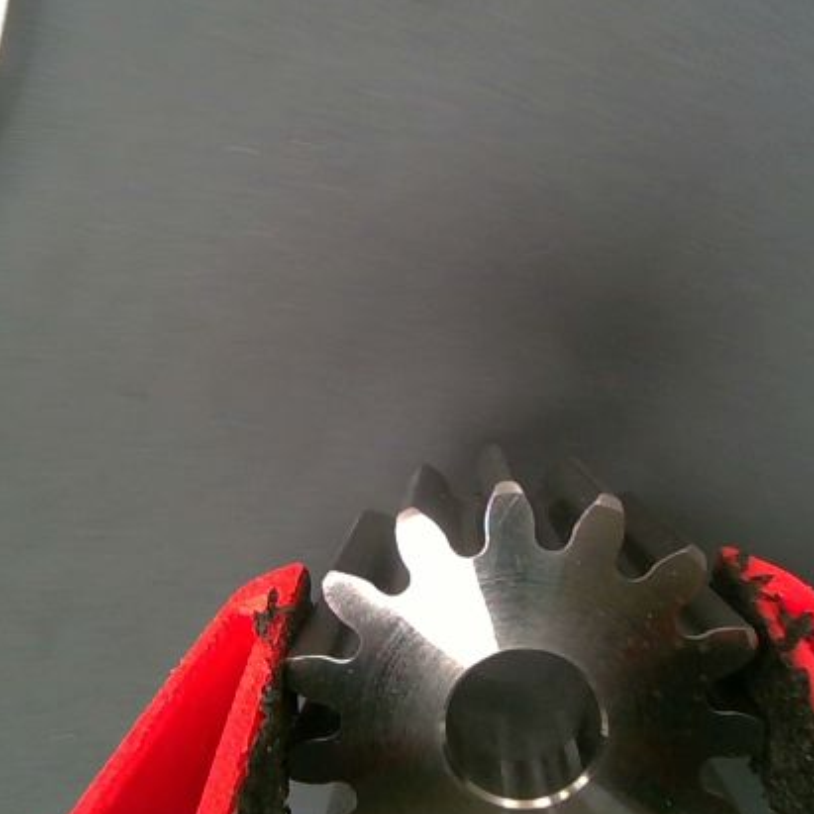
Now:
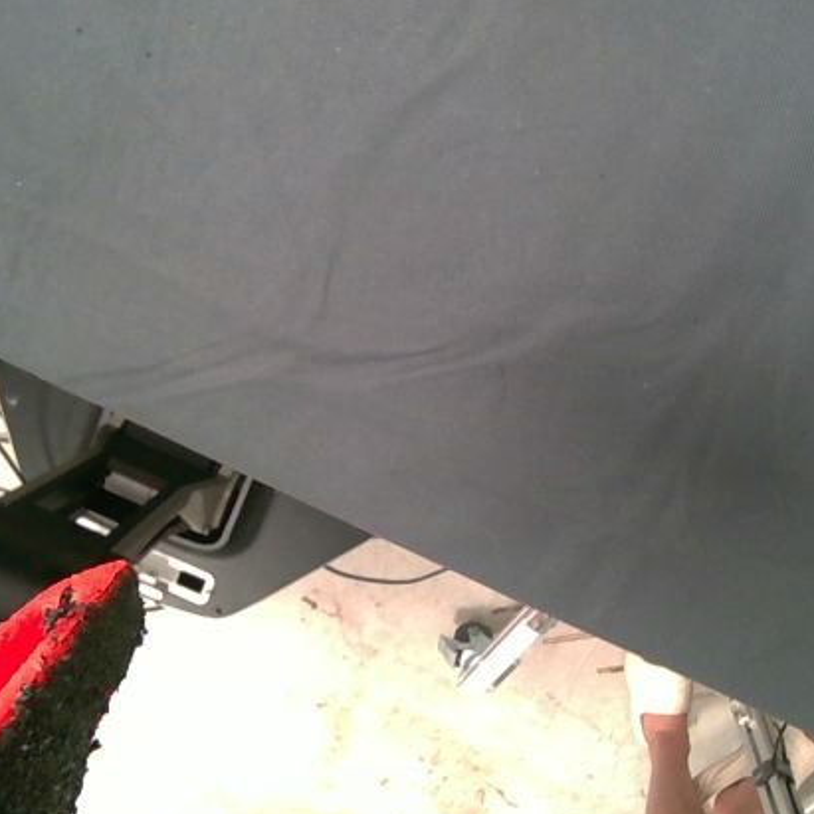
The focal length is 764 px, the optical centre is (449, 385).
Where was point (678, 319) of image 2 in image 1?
out of view
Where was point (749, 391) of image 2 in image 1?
out of view
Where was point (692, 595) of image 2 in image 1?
out of view
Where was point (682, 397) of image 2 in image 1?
out of view
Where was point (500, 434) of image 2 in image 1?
out of view
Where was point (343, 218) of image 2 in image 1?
out of view
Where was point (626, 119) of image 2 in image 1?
out of view
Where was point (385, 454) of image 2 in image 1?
out of view
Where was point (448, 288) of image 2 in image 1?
out of view
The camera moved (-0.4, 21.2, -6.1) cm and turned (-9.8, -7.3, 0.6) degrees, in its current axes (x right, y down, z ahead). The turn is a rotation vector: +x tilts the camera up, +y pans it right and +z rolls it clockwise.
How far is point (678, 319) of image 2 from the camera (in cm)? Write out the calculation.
Same point in image 1: out of view, so can't triangulate
Depth by eye ≈ 29.4 cm
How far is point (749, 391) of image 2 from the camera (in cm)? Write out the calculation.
Same point in image 1: out of view, so can't triangulate
Depth by eye ≈ 30.1 cm
